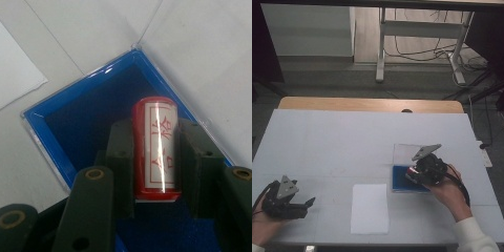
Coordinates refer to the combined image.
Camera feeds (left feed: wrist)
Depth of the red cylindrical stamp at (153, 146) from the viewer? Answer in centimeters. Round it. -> roughly 9 cm
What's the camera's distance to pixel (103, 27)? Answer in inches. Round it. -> roughly 7 in
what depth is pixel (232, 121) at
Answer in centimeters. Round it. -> roughly 15 cm
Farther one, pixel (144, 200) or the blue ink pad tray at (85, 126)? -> the blue ink pad tray at (85, 126)
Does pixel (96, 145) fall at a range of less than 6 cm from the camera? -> no
